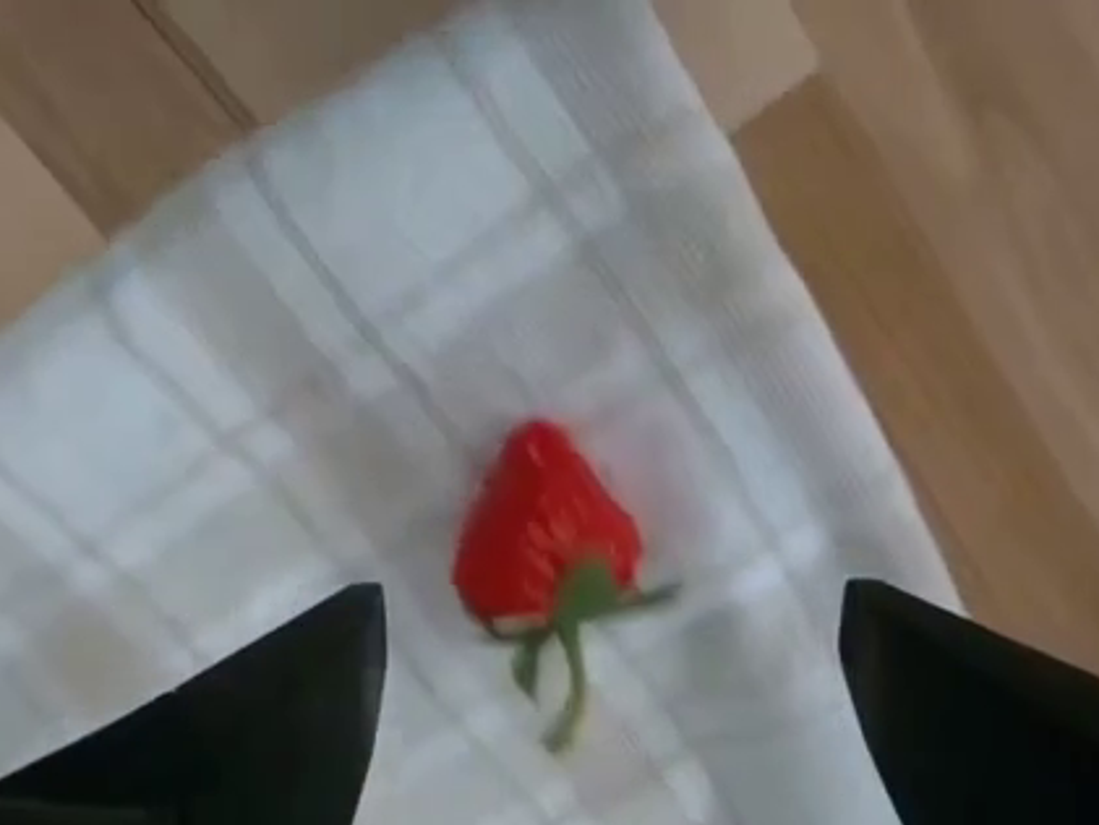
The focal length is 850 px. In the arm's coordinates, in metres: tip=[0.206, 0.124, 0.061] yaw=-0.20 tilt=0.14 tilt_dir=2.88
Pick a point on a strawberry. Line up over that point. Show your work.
Strawberry: pixel (539, 544)
Going straight down, the gripper lands at: (635, 506)
Offset right in the image ≈ -0.015 m
Offset up in the image ≈ -0.002 m
Image right, in the arm's axes = (cos(yaw), sin(yaw)) = (cos(-0.20), sin(-0.20)) = (0.980, -0.199)
Image up, in the arm's axes = (-sin(yaw), cos(yaw)) = (0.199, 0.980)
Move = offset right × image right + offset up × image up = -0.015 × (0.980, -0.199) + (-0.002) × (0.199, 0.980) = (-0.015, 0.001) m
New position = tip + move = (0.206, 0.124) + (-0.015, 0.001) = (0.191, 0.125) m
Length of the move = √((-0.015)² + 0.001²) = 0.015 m
Lined up before the move (within 0.02 m)? 0.015 < 0.02, so yes
